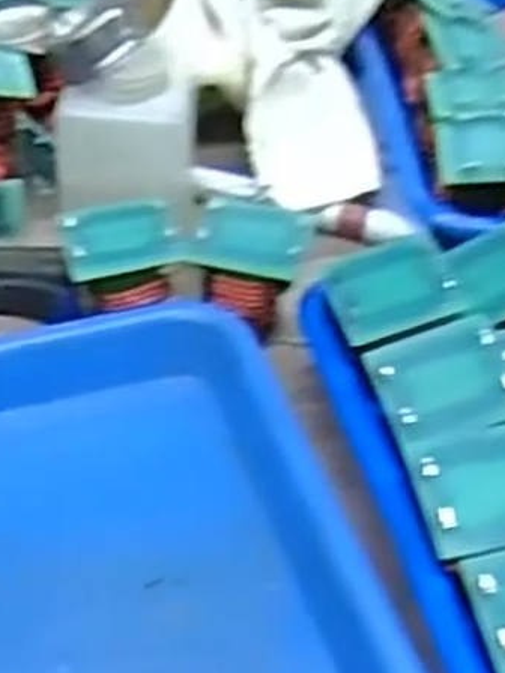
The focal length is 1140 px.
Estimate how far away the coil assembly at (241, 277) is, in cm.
47.8
